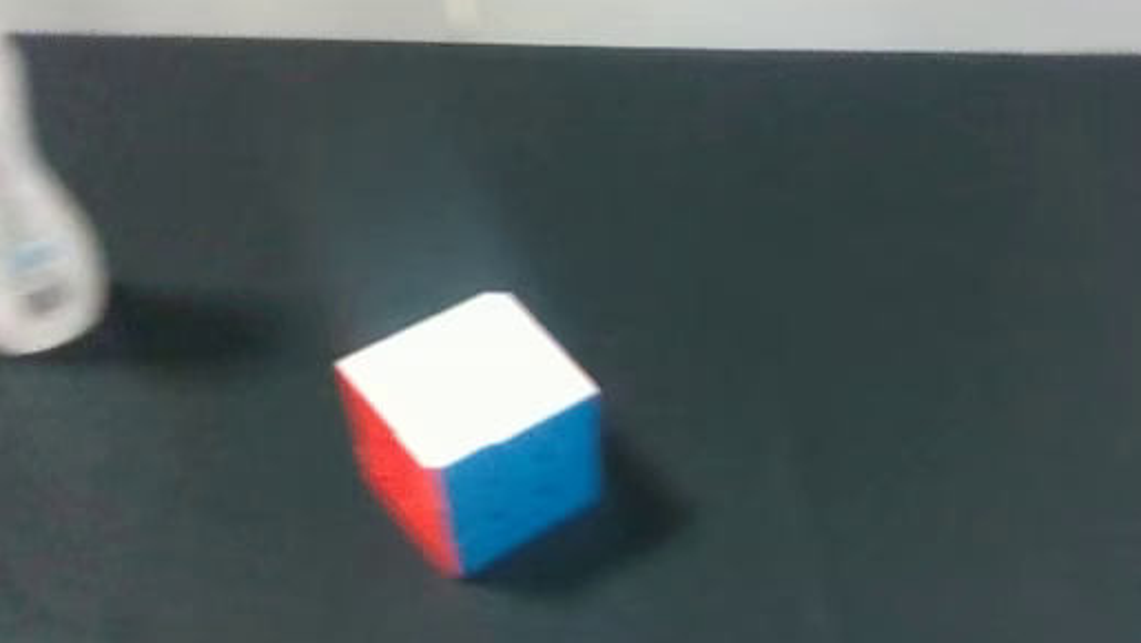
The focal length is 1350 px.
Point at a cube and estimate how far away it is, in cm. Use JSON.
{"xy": [473, 415], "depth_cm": 40.4}
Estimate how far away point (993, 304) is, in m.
0.527
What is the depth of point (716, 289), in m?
0.525
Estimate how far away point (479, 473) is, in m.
0.403
